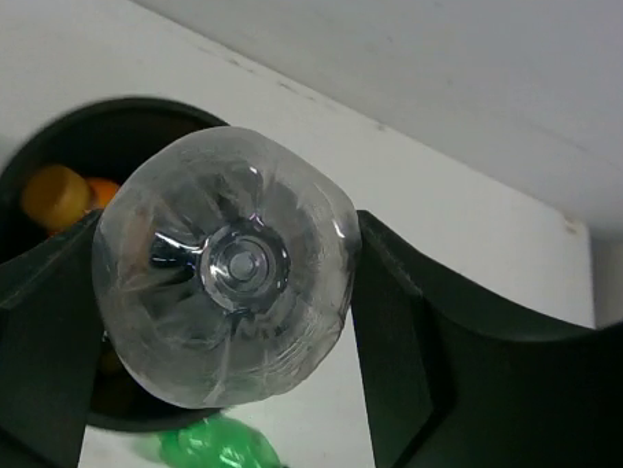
Is the green bottle at (217, 449) at a distance of less than 30 inches from the tips of the gripper fingers? Reply YES or NO. Answer: YES
